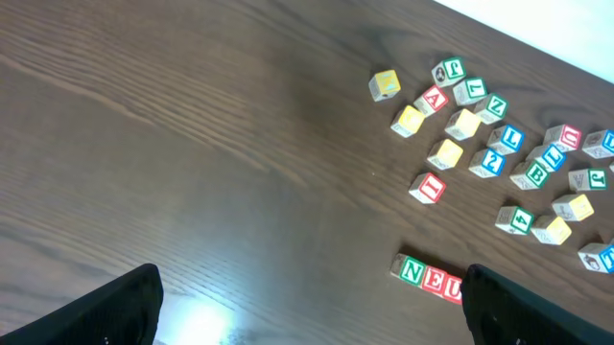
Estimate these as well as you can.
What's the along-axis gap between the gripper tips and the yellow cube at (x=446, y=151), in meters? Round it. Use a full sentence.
Ignoring sideways offset, the yellow cube at (x=446, y=151) is ahead of the fingertips along the gripper's axis by 0.32m.
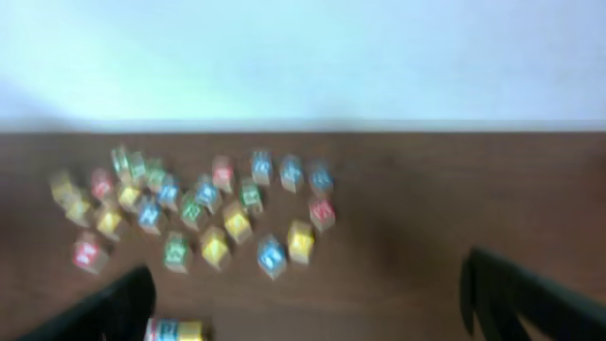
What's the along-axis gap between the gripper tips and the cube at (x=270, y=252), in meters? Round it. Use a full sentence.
Ignoring sideways offset, the cube at (x=270, y=252) is ahead of the fingertips along the gripper's axis by 0.28m.
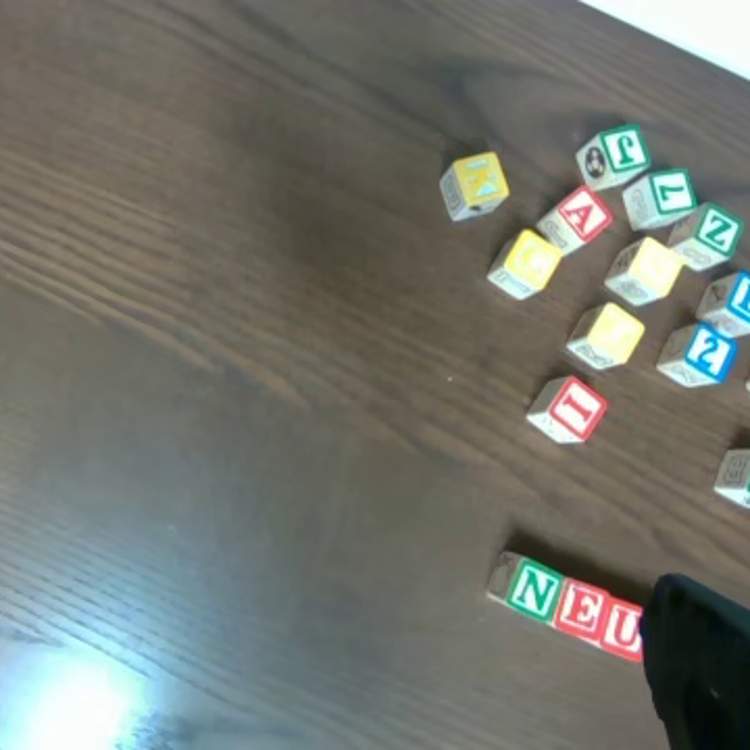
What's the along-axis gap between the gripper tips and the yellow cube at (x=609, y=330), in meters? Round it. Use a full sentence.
Ignoring sideways offset, the yellow cube at (x=609, y=330) is ahead of the fingertips along the gripper's axis by 0.32m.
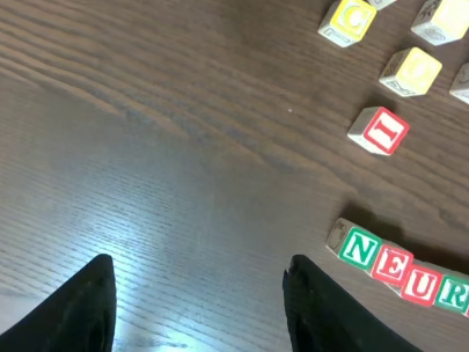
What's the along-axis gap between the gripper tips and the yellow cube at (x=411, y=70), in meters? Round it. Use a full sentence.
Ignoring sideways offset, the yellow cube at (x=411, y=70) is ahead of the fingertips along the gripper's axis by 0.23m.
